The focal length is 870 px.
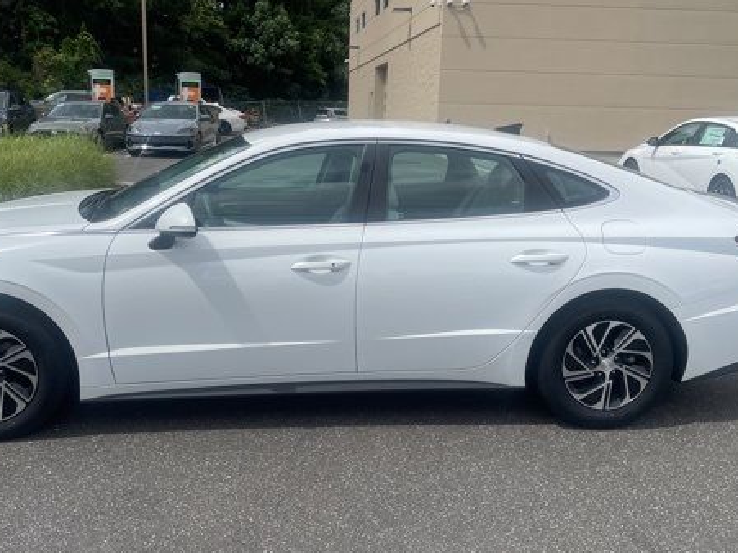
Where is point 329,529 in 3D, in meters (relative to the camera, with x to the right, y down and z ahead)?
(-0.16, 1.01, 3.51)

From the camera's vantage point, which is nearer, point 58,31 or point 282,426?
point 282,426

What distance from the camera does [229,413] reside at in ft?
15.1

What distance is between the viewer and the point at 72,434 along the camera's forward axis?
4252mm

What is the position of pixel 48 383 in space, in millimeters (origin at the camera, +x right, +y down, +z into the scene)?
(-1526, 511, 4067)

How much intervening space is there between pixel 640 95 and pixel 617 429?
19.8m

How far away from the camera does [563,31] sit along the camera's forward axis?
73.3 feet

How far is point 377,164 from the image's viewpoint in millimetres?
4379

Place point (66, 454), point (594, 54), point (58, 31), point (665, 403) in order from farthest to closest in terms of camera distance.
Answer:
point (58, 31) > point (594, 54) > point (665, 403) > point (66, 454)

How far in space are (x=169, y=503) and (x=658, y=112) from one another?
2154 centimetres

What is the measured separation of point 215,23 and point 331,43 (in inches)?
356

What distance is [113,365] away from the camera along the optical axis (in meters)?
4.09

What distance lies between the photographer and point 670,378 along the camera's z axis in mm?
4607

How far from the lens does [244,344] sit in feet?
13.7

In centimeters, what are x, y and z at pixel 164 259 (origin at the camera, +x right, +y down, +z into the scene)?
(-97, -8, 407)

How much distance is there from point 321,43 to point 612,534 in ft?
200

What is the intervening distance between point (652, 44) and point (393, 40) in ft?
37.5

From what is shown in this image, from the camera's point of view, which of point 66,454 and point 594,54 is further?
point 594,54

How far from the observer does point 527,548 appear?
343cm

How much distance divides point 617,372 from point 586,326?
0.30 metres

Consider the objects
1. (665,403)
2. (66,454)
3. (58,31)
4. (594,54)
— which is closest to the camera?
(66,454)

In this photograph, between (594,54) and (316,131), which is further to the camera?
(594,54)

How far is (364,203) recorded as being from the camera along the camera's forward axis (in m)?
4.32
